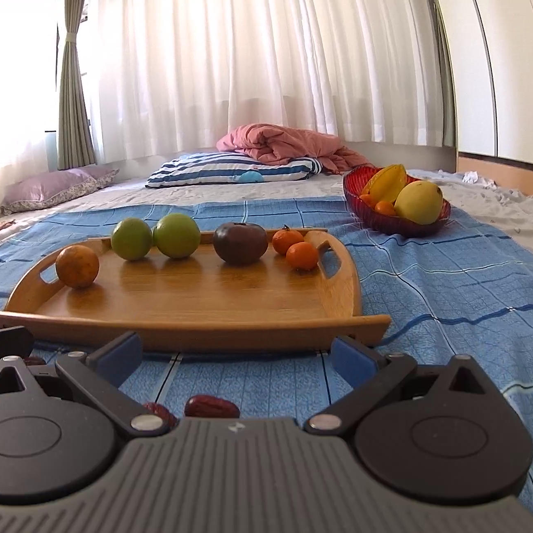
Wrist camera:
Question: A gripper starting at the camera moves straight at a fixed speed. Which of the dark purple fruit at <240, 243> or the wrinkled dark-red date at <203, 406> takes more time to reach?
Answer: the dark purple fruit

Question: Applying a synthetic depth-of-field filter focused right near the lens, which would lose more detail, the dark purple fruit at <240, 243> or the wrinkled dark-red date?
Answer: the dark purple fruit

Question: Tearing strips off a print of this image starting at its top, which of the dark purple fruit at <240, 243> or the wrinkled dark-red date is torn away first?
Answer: the dark purple fruit

